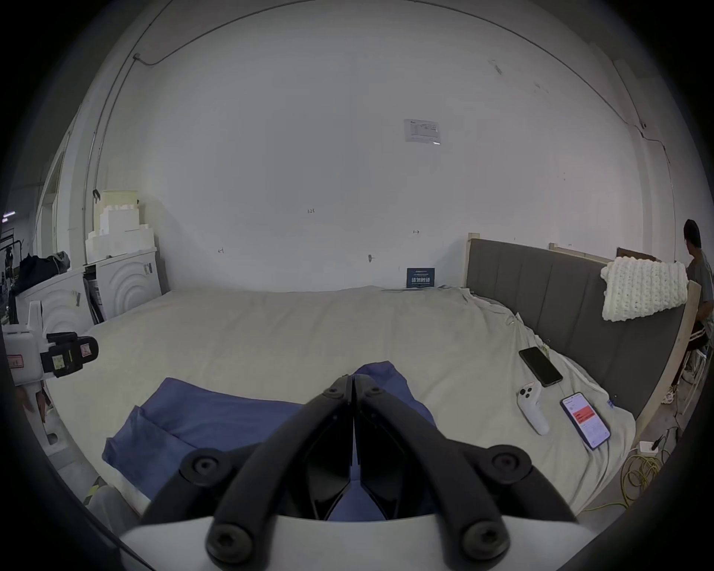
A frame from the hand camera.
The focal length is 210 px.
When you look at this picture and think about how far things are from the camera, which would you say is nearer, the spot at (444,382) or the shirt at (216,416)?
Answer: Going with the shirt at (216,416).
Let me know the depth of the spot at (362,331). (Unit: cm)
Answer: Estimated at 69.8 centimetres.
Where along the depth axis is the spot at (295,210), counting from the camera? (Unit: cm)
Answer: About 114.6 centimetres from the camera.
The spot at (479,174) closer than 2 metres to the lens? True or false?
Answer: True.
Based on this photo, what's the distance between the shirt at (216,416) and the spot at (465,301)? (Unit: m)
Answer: It's about 0.994 metres.
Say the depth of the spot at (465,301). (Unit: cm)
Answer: Approximately 89.3 centimetres.
